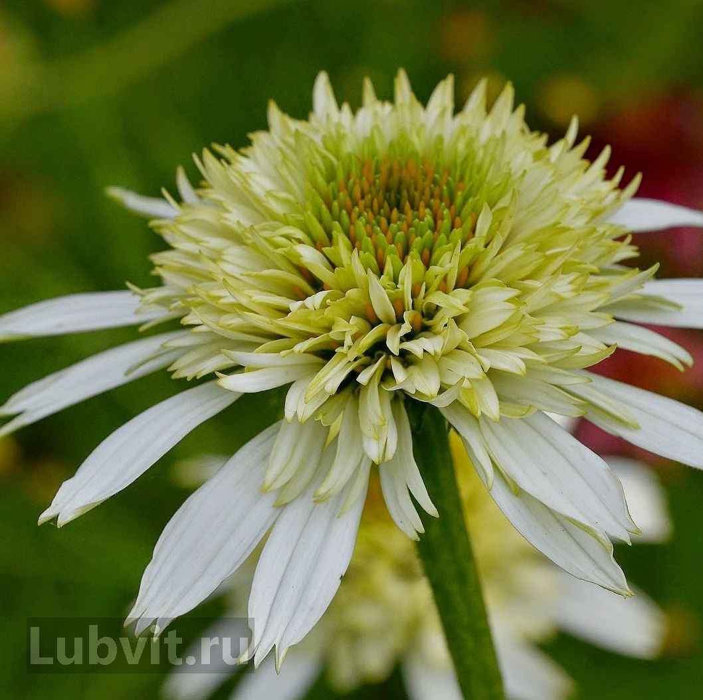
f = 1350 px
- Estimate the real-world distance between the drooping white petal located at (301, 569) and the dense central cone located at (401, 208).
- 0.047 meters.
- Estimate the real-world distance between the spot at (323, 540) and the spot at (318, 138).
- 0.058 meters.
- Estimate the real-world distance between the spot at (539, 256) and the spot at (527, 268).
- 0.002 meters.
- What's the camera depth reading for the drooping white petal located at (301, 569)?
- 0.143 meters.
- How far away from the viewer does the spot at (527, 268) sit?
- 0.155 meters.
